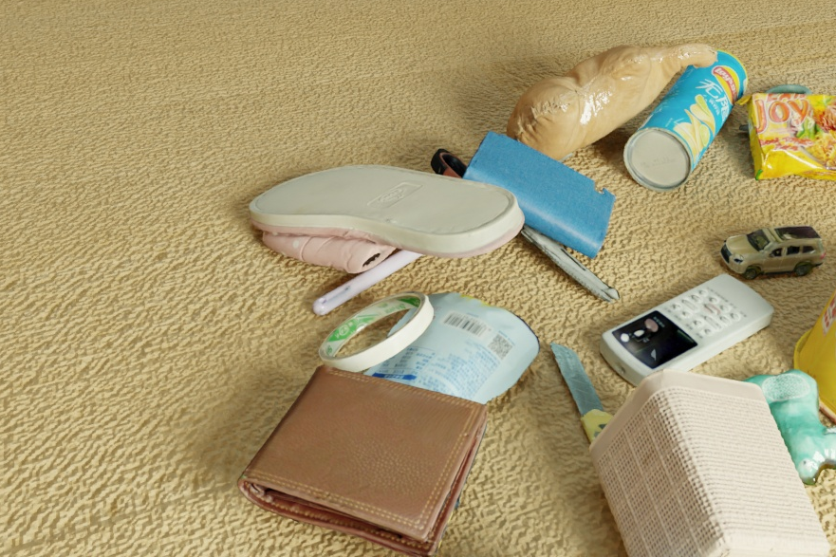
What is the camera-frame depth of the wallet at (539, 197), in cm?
76.4
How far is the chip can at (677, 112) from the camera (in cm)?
91.3
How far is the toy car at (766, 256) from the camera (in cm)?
76.6
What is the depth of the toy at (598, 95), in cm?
87.1
